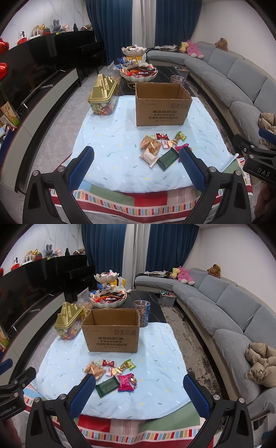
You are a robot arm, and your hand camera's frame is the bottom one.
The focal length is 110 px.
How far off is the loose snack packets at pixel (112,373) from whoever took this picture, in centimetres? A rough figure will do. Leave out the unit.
40
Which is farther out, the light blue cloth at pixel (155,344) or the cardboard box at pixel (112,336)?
light blue cloth
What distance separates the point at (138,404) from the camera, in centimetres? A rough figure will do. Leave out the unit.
32
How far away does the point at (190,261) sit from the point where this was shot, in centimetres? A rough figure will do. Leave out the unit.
205
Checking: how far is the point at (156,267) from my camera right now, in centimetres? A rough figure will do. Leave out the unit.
226
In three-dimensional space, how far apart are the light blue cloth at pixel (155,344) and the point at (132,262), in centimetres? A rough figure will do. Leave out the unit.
254
